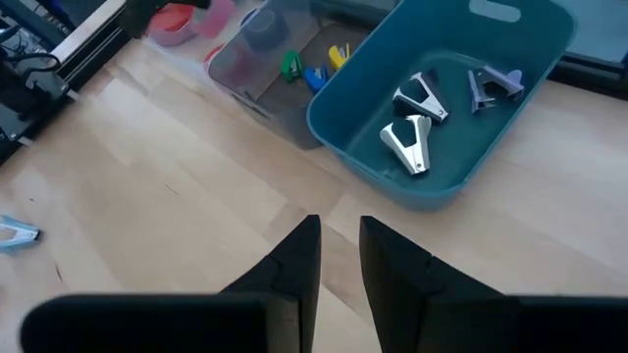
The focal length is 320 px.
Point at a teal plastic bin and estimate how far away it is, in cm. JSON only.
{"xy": [447, 35], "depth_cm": 33.5}
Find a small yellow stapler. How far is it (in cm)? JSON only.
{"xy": [339, 53], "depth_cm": 38.3}
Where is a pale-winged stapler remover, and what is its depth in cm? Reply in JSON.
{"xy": [413, 155], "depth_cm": 29.8}
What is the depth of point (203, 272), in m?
0.333
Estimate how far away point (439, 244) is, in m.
0.276
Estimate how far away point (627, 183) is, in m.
0.253
